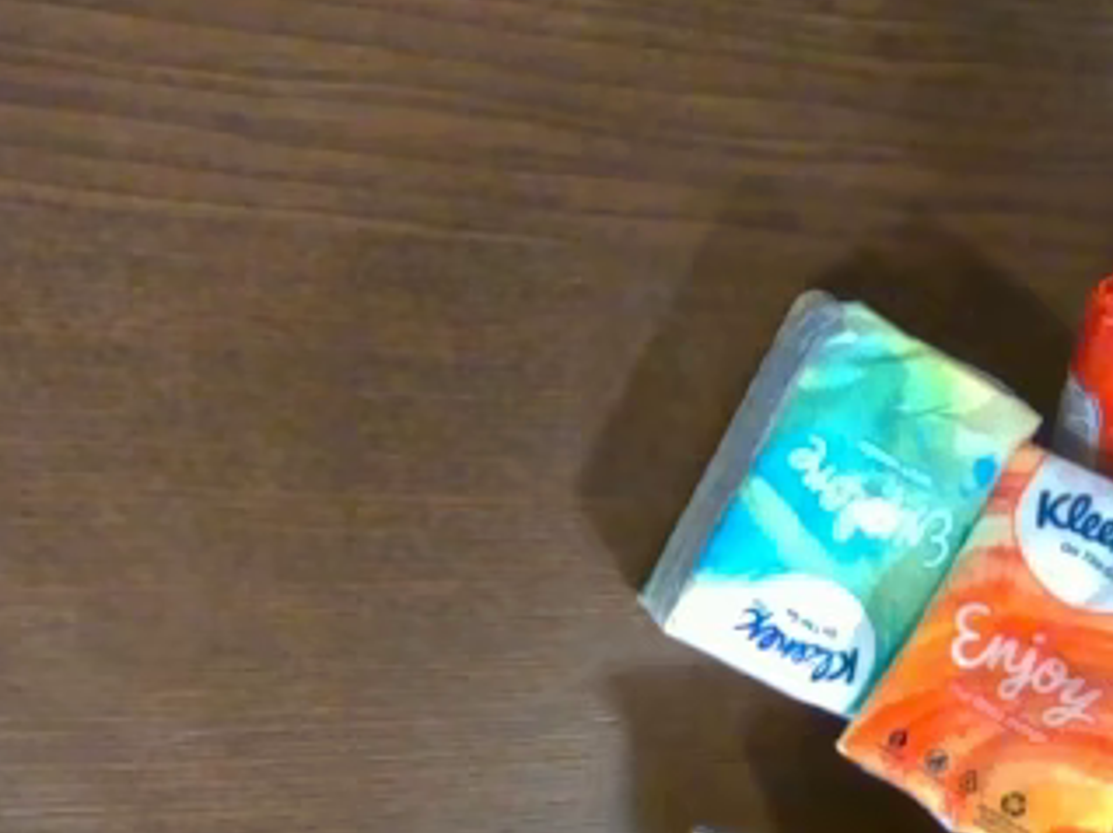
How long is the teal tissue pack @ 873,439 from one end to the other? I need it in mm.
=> 73 mm
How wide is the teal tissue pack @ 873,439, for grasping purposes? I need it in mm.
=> 51 mm
